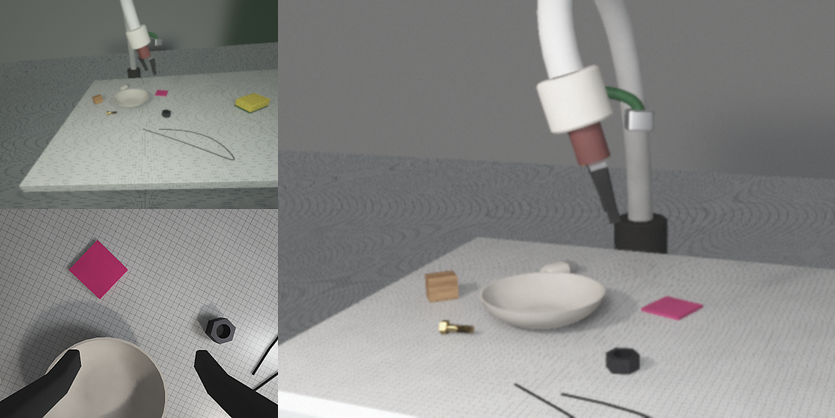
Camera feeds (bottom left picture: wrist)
**Question:** Pixel (131, 399) is how far from the nut near (226, 332)?
**Answer:** approx. 16.6 centimeters

**Question:** Length of the straight line joining pixel (268, 230) and the tile near (98, 269)?
**Answer:** approx. 25.1 centimeters

**Question:** What is the distance between the camera and the bowl near (113, 383)?
**Answer:** approx. 23.4 centimeters

**Question:** Check: the nut near (226, 332) nearer than 20 centimeters to camera? Write 1 for yes and 0 for no.
**Answer:** 0

**Question:** For this image, determine the depth of pixel (131, 399).
**Answer:** approx. 23.8 centimeters

**Question:** quick q: pixel (131, 414) under 10 centimeters from the cam? Write 1 for yes and 0 for no.
**Answer:** 0

**Question:** What distance separates the tile near (98, 269) from the camera?
**Answer:** approx. 22.4 centimeters

**Question:** Tell me the distance between pixel (131, 414) and pixel (3, 321).
**Answer:** approx. 21.7 centimeters

